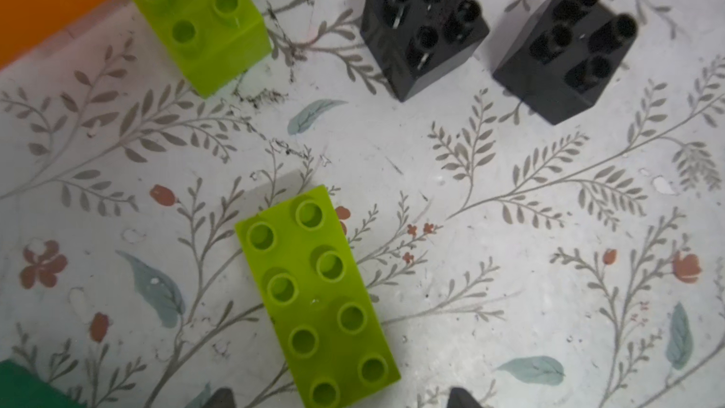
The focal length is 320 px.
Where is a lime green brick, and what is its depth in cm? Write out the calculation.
Pixel: (295, 243)
Edge pixels: (272, 321), (363, 285)
Size in pixels = √((363 − 272)² + (321 − 285)²) = 98 px
Actual size ≈ 3.1 cm
Distance = focal length × actual size ÷ size in pixels = 320 × 3.1 ÷ 98 = 10.1 cm
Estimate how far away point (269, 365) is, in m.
0.117
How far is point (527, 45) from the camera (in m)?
0.111
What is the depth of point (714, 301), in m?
0.130
